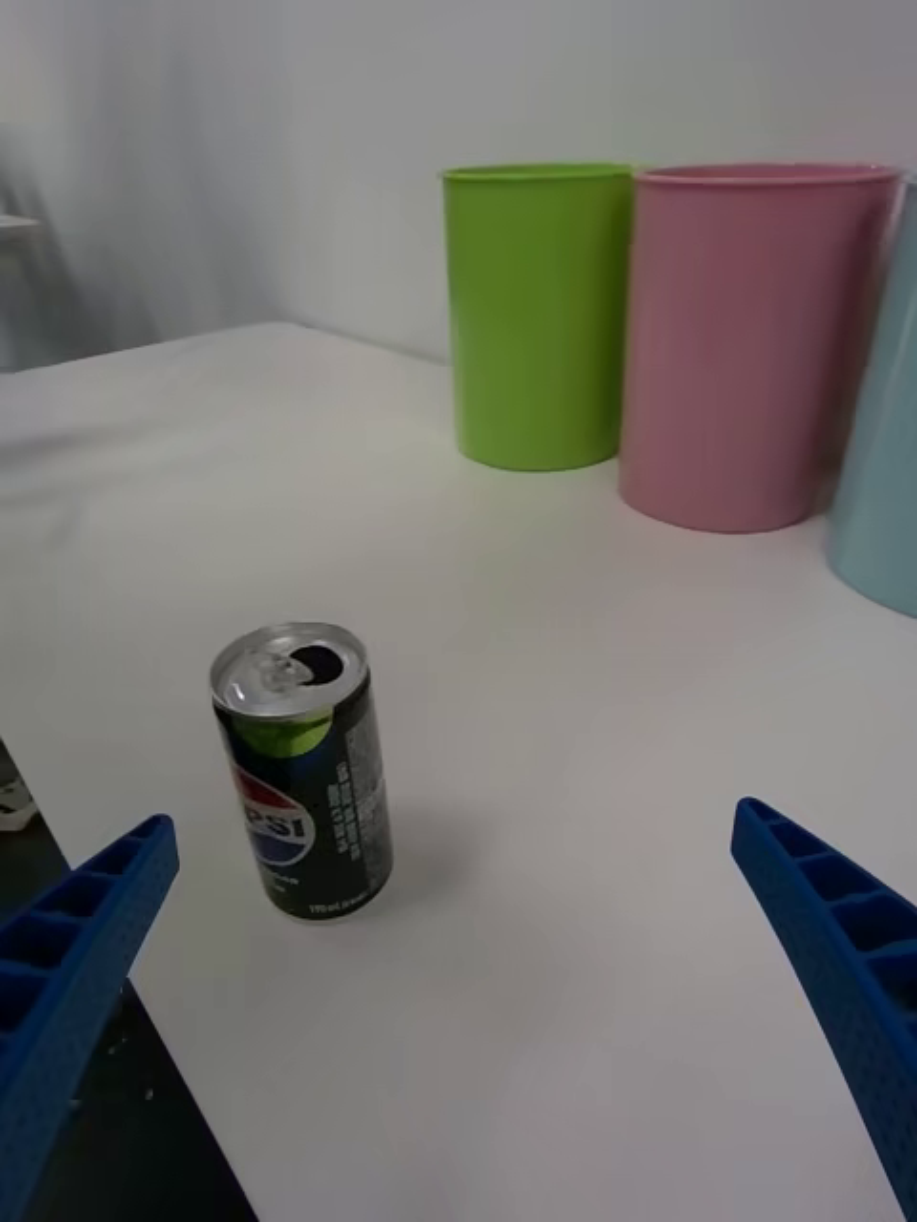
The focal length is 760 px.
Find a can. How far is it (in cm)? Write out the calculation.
Position in the image: (300, 770)
Edges: (236, 781), (380, 761)
Span in the image = √((380 − 236)² + (781 − 761)²) = 145 px
True span ≈ 4.9 cm
Distance from the camera = focal length × true span ÷ span in the image = 760 × 4.9 ÷ 145 = 25.7 cm
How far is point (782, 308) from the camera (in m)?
0.450
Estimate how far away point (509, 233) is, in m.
0.541
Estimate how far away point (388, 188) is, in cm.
86.2
